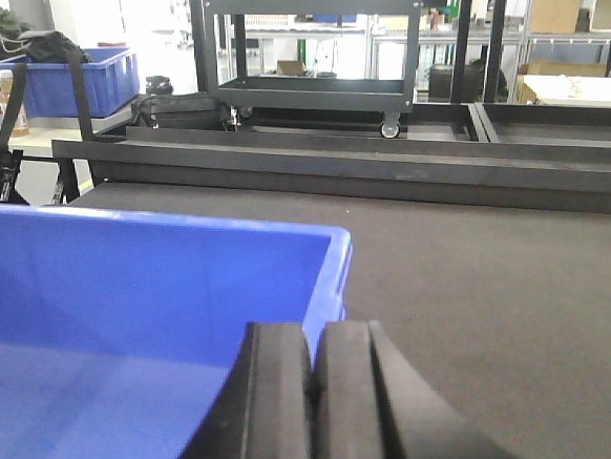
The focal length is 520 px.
| camera proximity pixel (114, 234) vs pixel (260, 194) | Pixel (114, 234). |
| pixel (380, 315) vs pixel (223, 295) depth delta | 136 mm. |
| camera-to-pixel (381, 411) distance | 86 mm. |
| lens-to-pixel (561, 277) distance | 741 mm. |
| real distance pixel (114, 234) to pixel (362, 129) | 1390 mm. |
| pixel (362, 129) depth value | 1802 mm. |
| est. distance pixel (260, 194) to pixel (223, 295) | 544 mm. |
